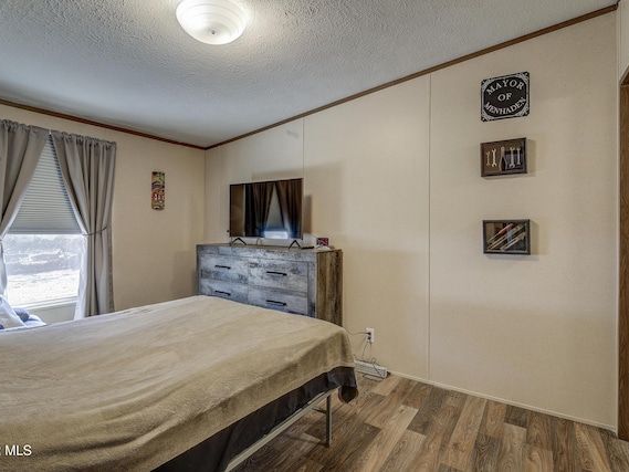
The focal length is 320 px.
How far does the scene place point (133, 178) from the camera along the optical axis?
3925 mm

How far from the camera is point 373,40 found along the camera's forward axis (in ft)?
7.27

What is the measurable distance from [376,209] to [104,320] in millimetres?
2241

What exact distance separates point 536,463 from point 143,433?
1.99 meters

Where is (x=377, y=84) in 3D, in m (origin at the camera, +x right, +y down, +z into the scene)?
(0.58, -1.38, 2.89)

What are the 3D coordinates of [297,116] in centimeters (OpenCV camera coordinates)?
(-18, -132, 354)

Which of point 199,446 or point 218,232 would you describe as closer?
point 199,446

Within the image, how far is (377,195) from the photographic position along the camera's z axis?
295cm

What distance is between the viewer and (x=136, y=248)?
3953 mm

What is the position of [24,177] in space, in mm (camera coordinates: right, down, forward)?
(-2680, -544, 3074)

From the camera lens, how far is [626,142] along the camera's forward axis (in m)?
1.85

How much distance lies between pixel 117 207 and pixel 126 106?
1.19 metres

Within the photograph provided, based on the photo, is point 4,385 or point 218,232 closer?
point 4,385

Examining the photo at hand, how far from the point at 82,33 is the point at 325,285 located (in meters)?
2.52

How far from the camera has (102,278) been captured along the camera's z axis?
354 centimetres

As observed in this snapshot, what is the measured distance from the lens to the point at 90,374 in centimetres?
133

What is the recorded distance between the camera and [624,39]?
5.94ft

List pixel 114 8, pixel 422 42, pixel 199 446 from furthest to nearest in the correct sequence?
pixel 422 42, pixel 114 8, pixel 199 446

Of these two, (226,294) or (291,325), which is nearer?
(291,325)

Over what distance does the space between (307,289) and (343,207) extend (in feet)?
2.92

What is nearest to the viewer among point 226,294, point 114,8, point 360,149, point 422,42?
point 114,8

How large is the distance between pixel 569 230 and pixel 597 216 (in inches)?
6.7

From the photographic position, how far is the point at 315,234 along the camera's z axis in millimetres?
3412
